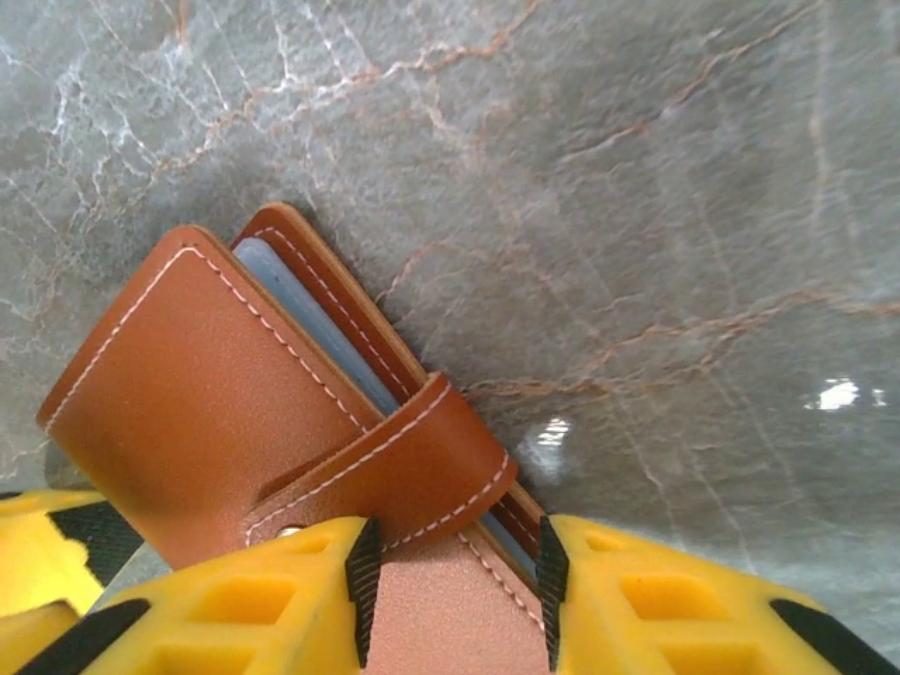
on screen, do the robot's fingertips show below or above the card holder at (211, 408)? In the photo, the robot's fingertips are below the card holder at (211, 408).
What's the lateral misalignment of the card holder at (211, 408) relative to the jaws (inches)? Roughly 1.7 in left for the card holder at (211, 408).
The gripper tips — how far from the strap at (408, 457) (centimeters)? 1.9 cm away.
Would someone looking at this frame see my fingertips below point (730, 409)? Yes.
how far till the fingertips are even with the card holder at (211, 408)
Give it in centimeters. 1.0 cm forward.
